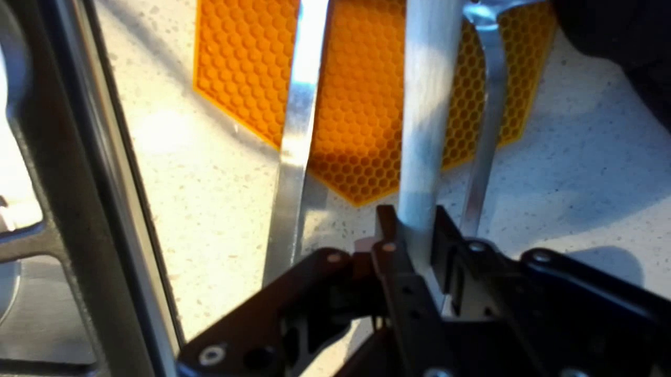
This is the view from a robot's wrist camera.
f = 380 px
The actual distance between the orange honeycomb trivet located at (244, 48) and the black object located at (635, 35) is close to 17 cm.
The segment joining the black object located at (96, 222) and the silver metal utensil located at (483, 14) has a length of 19 cm.
